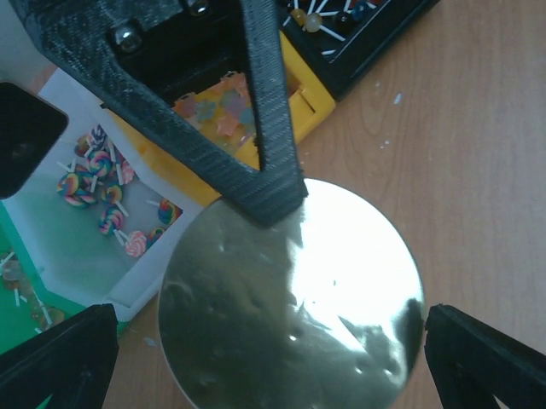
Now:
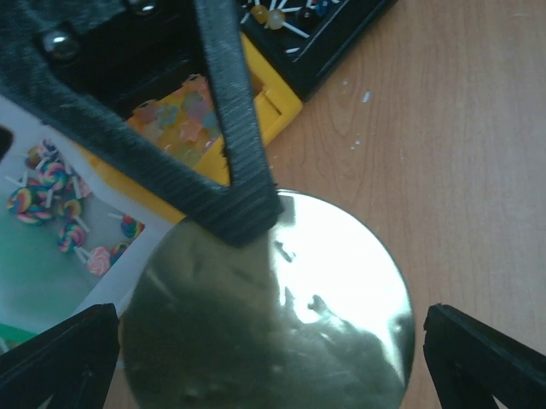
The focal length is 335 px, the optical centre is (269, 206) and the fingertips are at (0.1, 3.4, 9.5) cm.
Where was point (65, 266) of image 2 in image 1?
[105, 247]
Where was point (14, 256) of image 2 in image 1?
[62, 234]
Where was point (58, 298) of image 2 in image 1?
[99, 275]
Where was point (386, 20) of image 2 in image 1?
[420, 26]
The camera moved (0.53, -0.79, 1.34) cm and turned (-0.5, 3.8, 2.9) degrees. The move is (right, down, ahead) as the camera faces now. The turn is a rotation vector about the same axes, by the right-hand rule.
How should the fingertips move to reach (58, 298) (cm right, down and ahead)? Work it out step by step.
Match in image 1: (99, 275)
Lens distortion: small, but the point shifts too little to triangulate reliably
Depth: about 25.3 cm
Right of the camera: about -16.2 cm
Down from the camera: about 7.1 cm
Offset = (right, down, depth) - fingertips = (-16.2, 7.1, 25.3) - (0.1, 3.4, 9.5) = (-16.3, 3.7, 15.8) cm
Between the fingers? no
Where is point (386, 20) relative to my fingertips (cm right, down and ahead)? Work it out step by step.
Match in image 1: (420, 26)
Lens distortion: small
With the camera's turn undone = (420, 26) rotated by (0.5, -3.8, -2.9) degrees = (386, 20)
Parallax in x = 386 - 386 = 0 px, too small to triangulate
Depth: about 24.5 cm
Right of the camera: about 8.6 cm
Down from the camera: about -13.8 cm
Offset = (right, down, depth) - fingertips = (8.6, -13.8, 24.5) - (0.1, 3.4, 9.5) = (8.5, -17.2, 15.0) cm
Between the fingers? no
